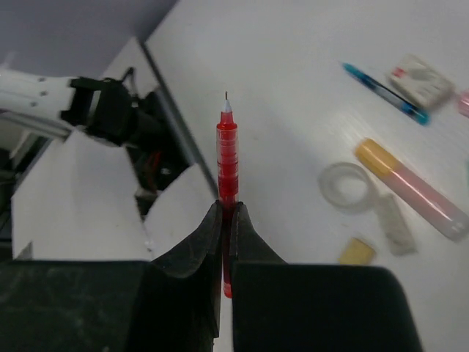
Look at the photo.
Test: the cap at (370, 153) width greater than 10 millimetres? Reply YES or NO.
YES

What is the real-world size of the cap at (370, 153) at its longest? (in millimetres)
~41 millimetres

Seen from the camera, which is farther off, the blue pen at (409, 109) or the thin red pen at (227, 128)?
the blue pen

